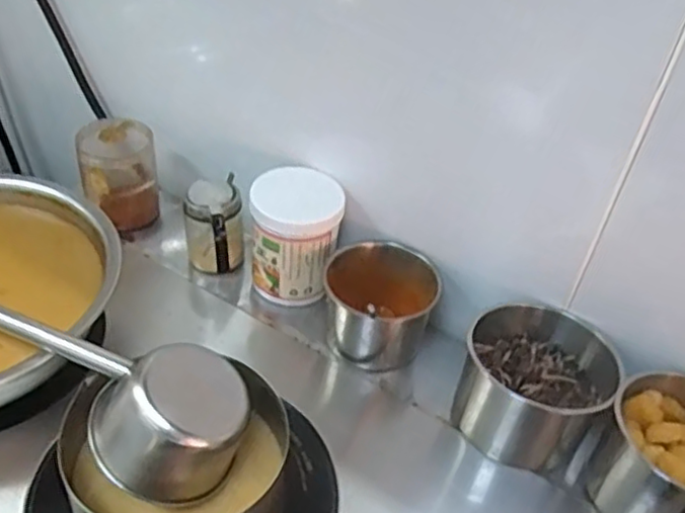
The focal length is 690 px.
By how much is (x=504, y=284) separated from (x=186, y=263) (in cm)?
42.4

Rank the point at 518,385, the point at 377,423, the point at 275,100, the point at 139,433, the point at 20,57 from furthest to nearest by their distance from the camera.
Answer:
1. the point at 20,57
2. the point at 275,100
3. the point at 377,423
4. the point at 518,385
5. the point at 139,433

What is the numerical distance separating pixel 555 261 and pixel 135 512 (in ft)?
1.860

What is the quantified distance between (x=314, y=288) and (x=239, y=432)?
302 mm

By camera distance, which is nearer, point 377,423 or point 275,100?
point 377,423

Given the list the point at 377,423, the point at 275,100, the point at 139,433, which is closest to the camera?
the point at 139,433

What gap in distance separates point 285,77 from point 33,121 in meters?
0.509

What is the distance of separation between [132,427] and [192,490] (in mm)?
79

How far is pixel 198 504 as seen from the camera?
63.3 centimetres

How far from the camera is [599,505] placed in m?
0.714

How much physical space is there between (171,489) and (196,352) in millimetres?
124

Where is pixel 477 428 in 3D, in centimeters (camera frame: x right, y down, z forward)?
(15.1, 19.2, 76.7)

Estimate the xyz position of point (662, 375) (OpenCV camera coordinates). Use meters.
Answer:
(0.318, 0.120, 0.696)

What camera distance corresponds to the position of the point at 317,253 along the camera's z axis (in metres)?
0.844

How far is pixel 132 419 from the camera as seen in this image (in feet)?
1.949

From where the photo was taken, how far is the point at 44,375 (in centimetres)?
70.1

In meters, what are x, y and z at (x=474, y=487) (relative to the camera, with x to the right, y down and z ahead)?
(0.161, 0.282, 0.836)

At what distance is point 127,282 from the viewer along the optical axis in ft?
3.012

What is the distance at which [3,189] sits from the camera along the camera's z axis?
0.843 metres

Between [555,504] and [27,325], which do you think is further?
[555,504]

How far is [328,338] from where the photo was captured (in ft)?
2.791

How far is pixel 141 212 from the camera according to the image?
1016mm

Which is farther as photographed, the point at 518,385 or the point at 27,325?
the point at 518,385
